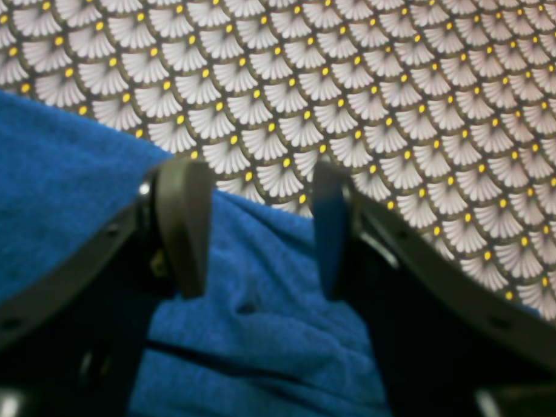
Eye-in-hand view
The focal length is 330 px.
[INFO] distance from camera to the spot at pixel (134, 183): 7.3 in
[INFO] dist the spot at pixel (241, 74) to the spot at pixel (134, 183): 4.3 in
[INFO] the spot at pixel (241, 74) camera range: 9.2 in
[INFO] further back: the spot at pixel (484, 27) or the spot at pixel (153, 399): the spot at pixel (484, 27)
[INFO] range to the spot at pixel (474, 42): 10.8 in
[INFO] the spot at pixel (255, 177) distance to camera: 8.6 in
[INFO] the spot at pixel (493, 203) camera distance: 9.6 in
